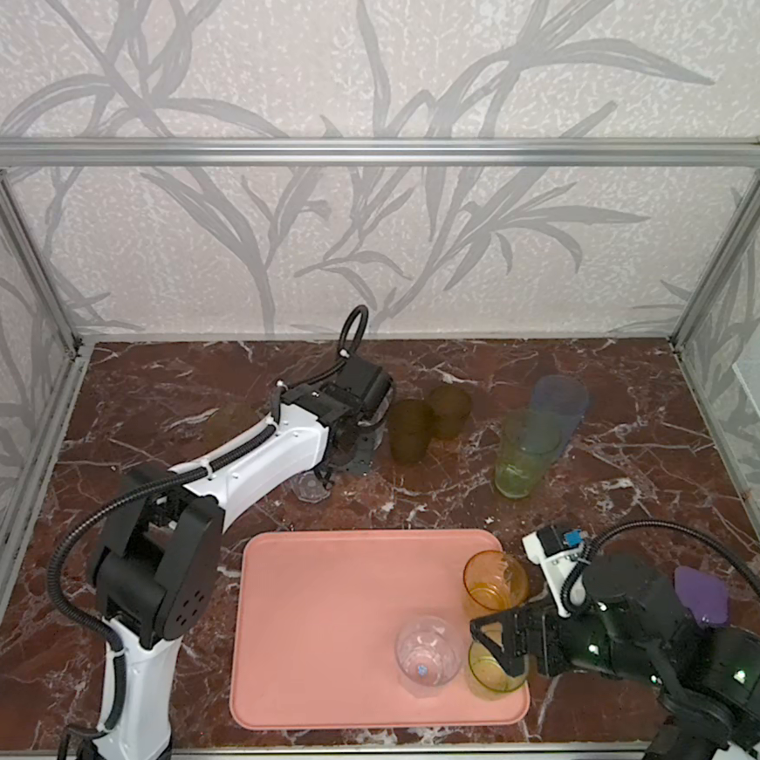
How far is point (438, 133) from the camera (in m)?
0.974
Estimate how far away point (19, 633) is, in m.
0.881
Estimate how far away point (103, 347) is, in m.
1.236
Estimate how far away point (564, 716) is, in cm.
81.4
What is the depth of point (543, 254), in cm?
114.9
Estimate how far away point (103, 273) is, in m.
1.166
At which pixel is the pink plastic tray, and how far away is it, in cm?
(313, 647), 85.6 cm
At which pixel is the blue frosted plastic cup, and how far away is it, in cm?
(558, 405), 100.7 cm
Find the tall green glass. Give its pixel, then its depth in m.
(526, 445), 0.940 m
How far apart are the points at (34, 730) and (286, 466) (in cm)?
51.1
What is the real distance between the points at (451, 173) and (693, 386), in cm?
62.8
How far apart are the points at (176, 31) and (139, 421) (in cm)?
61.0
